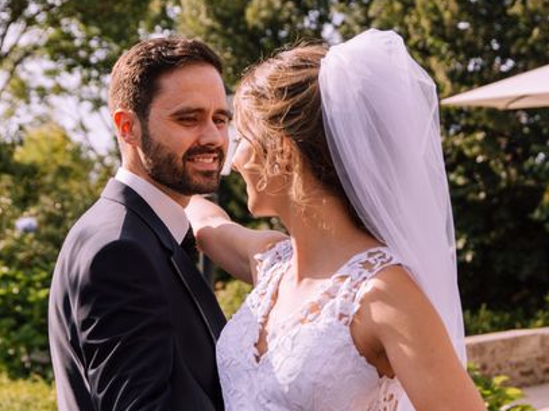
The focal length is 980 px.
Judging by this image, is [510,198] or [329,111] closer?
[329,111]

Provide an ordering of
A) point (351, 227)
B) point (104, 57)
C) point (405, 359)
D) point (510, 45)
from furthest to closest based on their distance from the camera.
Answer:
1. point (104, 57)
2. point (510, 45)
3. point (351, 227)
4. point (405, 359)

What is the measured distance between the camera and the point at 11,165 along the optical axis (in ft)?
65.4

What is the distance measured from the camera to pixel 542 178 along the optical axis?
14.8 meters

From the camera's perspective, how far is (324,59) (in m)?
2.03

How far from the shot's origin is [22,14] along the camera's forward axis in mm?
23446

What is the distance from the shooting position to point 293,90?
198cm

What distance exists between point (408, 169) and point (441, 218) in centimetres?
13

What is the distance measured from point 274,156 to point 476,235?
13.6 meters

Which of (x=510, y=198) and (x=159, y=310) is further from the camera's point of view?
(x=510, y=198)

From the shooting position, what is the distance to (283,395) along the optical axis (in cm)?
195

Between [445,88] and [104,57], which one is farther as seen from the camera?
[104,57]

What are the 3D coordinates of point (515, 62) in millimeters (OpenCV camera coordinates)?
(3611, -2137, 14599)

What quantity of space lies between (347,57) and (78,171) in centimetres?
2311

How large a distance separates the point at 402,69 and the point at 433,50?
43.9 feet

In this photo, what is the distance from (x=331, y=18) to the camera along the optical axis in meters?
17.8

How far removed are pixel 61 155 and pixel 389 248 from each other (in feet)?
111

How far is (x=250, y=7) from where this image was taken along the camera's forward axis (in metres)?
17.8

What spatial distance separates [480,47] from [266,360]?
13.2 metres

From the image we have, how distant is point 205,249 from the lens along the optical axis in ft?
8.92

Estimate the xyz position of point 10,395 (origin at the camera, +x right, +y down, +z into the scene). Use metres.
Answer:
(-1.69, 1.21, 6.34)

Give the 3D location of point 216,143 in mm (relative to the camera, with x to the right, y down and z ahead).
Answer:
(-136, -145, 2293)

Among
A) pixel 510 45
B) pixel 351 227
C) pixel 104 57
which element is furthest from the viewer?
pixel 104 57
